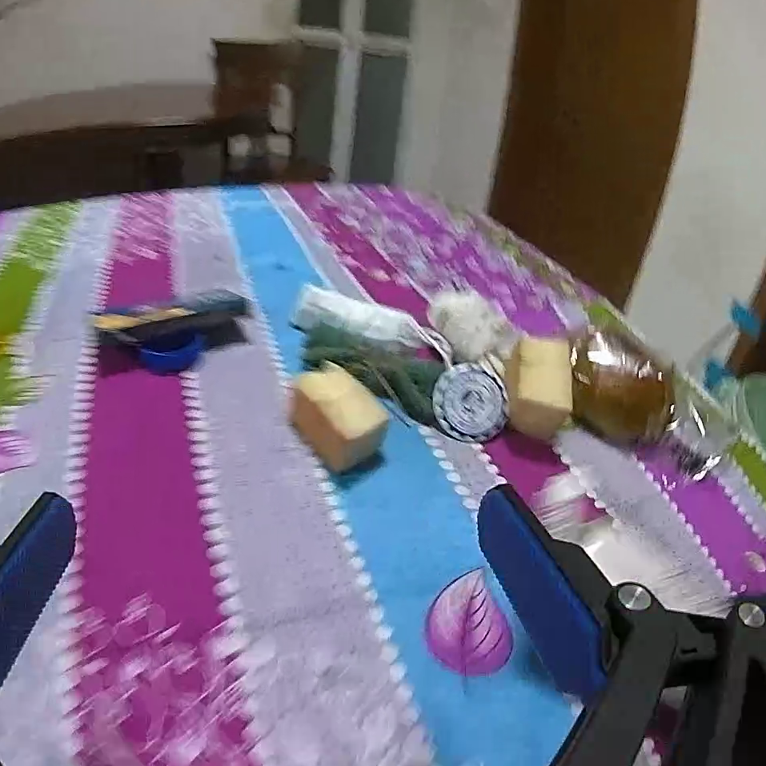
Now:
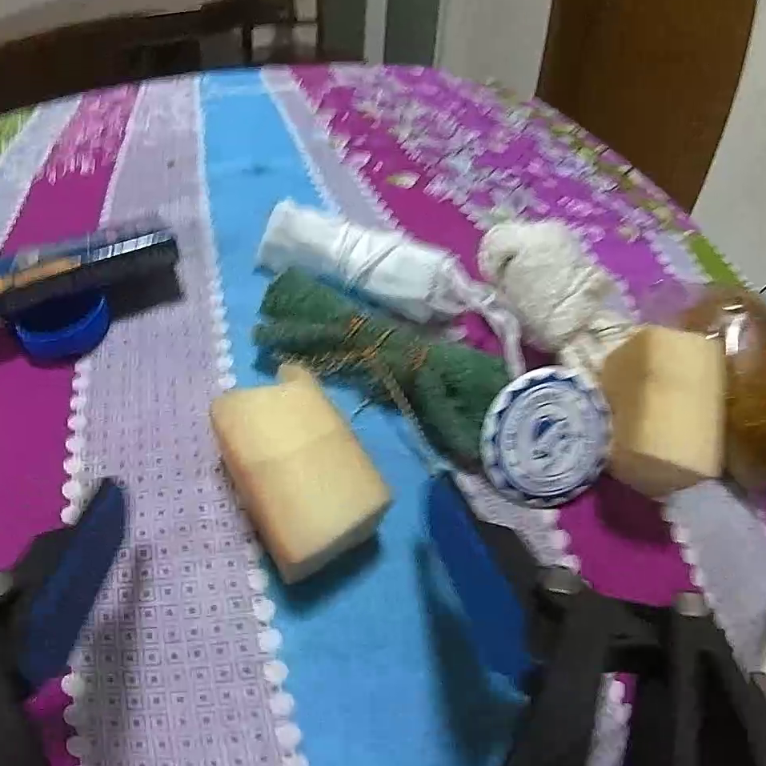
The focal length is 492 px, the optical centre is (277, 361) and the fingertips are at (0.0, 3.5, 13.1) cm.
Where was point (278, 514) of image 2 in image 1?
[333, 420]
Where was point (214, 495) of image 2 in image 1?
[291, 436]
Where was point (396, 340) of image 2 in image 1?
[384, 356]
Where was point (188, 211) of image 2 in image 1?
[238, 290]
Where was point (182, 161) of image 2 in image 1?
[225, 256]
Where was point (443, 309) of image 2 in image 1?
[408, 344]
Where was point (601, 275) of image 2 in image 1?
[502, 321]
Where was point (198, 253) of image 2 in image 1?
[251, 316]
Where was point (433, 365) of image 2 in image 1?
[404, 368]
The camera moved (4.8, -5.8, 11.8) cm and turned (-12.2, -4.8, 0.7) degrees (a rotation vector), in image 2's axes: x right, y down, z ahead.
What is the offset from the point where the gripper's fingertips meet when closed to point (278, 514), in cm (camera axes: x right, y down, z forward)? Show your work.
Match in image 1: (333, 420)
Lens distortion: small
Corrected for the turn = (333, 420) rotated by (12.2, 4.8, -0.7) degrees = (375, 314)
Parallax in y = 314 - 514 = -200 px
Pixels from centre = 314 - 361 = -47 px
Depth = (focal length * move down - pixels from centre * move ahead) / parallax = (492 * (-5.8) - (-47) * 11.8) / (-200) = (-2853.6 - (-554.6)) / (-200) = -2299 / (-200) = 11.5 cm
Right of the camera = (x - centre x) * depth / focal length = (278 - 277) * 11.5 / 492 = 0.0 cm
Down from the camera = (y - centre y) * depth / focal length = (514 - 361) * 11.5 / 492 = 3.6 cm
From the fingertips = (right, down, depth) - fingertips = (0.0, 3.6, 11.5) - (0.0, 3.5, 13.1) = (0.0, 0.1, -1.6) cm
Would the fingertips close on that exact spot? yes
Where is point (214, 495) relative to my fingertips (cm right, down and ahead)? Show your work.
Match in image 1: (291, 436)
Lens distortion: small
Corrected for the turn = (291, 436) rotated by (12.2, 4.8, -0.7) degrees = (333, 330)
Parallax in y = 330 - 495 = -165 px
Pixels from centre = 330 - 361 = -31 px
Depth = (focal length * move down - pixels from centre * move ahead) / parallax = (492 * (-5.8) - (-31) * 11.8) / (-165) = (-2853.6 - (-365.8)) / (-165) = -2487.8 / (-165) = 15.1 cm
Right of the camera = (x - centre x) * depth / focal length = (214 - 277) * 15.1 / 492 = -1.9 cm
Down from the camera = (y - centre y) * depth / focal length = (495 - 361) * 15.1 / 492 = 4.1 cm
From the fingertips = (right, down, depth) - fingertips = (-1.9, 4.1, 15.1) - (0.0, 3.5, 13.1) = (-1.9, 0.6, 2.0) cm
Would the fingertips close on that exact spot? no
